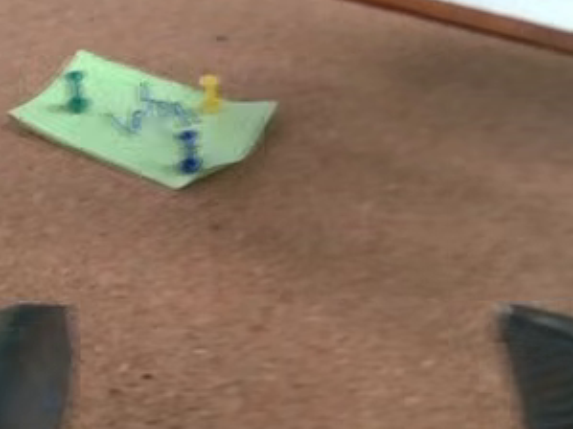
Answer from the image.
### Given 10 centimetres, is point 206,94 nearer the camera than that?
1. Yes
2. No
2

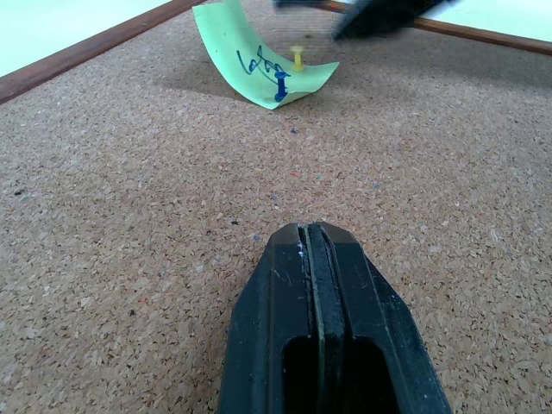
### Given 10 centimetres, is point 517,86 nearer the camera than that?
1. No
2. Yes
1

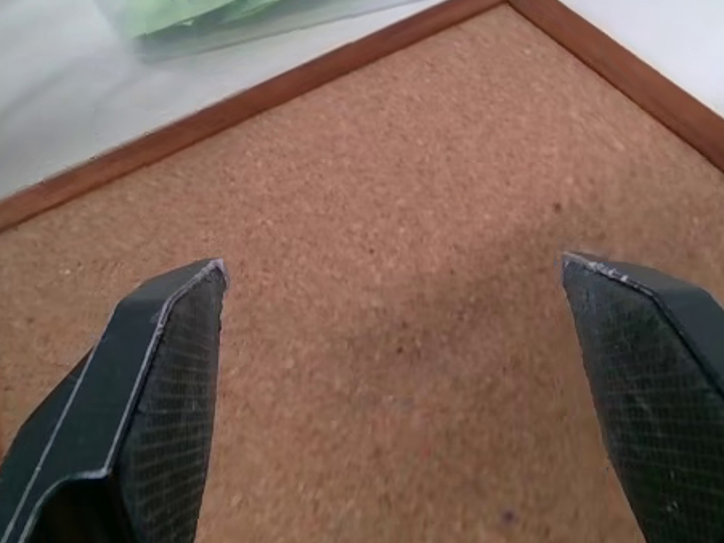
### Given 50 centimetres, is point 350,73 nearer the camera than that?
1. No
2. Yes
2

